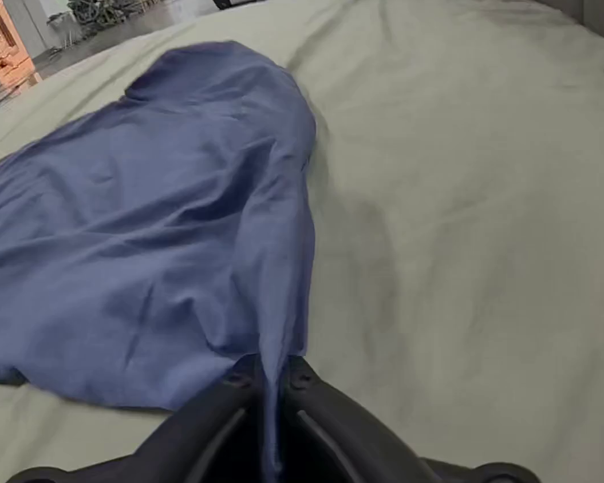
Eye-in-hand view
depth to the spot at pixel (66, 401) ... 13.9 cm
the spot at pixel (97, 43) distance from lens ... 406.4 cm
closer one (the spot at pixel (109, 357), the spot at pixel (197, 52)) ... the spot at pixel (109, 357)
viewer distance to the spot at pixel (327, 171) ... 22.9 cm
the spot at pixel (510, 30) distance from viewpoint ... 39.7 cm
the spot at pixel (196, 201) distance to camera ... 20.6 cm
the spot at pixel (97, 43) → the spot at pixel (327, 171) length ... 609.3 cm
